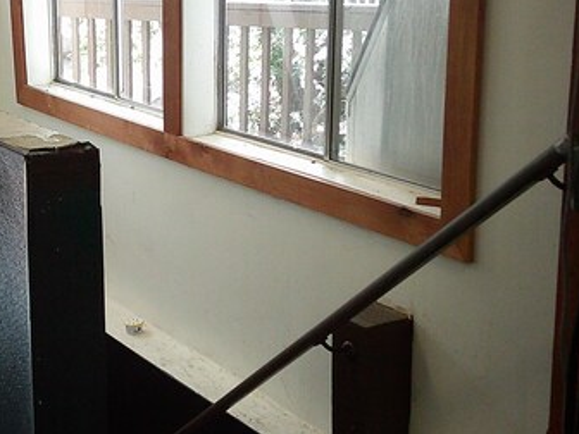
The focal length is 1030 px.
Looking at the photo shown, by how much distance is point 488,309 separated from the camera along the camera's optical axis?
2.47 metres

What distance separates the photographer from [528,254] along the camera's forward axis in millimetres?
2339

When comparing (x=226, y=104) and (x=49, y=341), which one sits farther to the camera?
(x=226, y=104)

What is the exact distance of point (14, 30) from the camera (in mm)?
4589

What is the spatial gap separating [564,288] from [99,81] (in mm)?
2660

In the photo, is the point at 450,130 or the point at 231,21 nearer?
the point at 450,130

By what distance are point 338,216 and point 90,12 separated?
1.93m

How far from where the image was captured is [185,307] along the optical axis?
12.1 feet

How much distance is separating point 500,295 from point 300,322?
0.82 metres

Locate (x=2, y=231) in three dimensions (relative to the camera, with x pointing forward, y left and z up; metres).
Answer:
(1.33, 0.37, -0.02)

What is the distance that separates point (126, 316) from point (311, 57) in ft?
4.58

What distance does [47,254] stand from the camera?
1.28 m

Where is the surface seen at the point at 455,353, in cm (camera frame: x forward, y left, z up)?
(259, -40, -33)

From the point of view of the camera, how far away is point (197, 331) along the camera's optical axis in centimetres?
364

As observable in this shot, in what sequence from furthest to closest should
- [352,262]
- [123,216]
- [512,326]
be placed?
1. [123,216]
2. [352,262]
3. [512,326]

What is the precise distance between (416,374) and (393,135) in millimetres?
640

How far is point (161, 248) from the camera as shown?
3787 millimetres

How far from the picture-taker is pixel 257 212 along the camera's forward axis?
3.22 metres

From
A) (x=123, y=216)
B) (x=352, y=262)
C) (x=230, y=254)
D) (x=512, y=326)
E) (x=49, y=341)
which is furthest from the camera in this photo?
(x=123, y=216)

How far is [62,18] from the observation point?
4495 mm

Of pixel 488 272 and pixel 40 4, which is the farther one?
pixel 40 4

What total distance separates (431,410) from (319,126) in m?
0.93

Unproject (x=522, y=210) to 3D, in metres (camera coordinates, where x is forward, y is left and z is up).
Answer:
(2.33, -0.51, 0.01)
